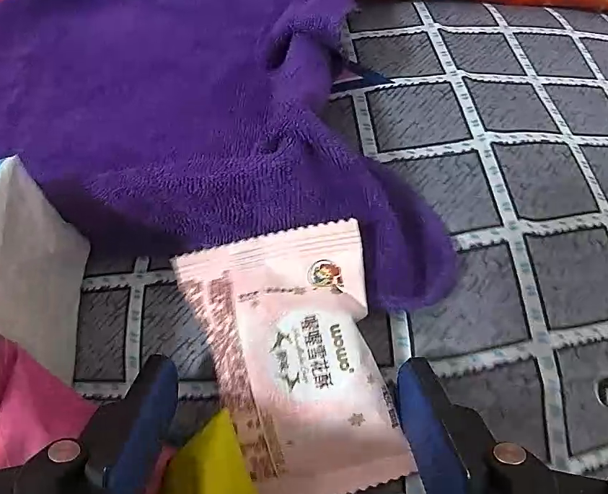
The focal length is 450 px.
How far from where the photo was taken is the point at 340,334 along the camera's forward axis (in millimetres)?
110

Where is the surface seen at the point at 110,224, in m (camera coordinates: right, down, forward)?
(-0.063, -0.007, 0.136)

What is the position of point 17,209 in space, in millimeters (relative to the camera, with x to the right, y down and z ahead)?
(-82, -11, 109)

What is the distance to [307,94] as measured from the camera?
0.132 m

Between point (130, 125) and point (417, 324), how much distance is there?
0.148m

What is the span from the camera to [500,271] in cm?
12.9

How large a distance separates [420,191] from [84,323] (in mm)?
126

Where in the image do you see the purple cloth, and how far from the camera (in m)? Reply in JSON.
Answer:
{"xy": [151, 100], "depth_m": 0.191}

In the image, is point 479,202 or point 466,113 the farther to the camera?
point 466,113

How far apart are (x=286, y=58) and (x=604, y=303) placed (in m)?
0.137

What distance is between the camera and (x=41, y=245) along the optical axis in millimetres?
121

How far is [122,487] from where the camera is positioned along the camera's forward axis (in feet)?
0.215

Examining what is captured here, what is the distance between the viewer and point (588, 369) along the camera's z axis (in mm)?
110

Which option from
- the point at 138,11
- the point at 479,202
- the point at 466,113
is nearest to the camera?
the point at 479,202

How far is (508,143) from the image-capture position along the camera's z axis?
0.154m

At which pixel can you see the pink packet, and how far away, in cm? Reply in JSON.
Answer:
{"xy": [310, 381], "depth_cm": 10.7}

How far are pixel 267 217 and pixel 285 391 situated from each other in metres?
0.049

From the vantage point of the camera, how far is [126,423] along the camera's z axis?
0.077 meters

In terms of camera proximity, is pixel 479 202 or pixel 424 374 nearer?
pixel 424 374
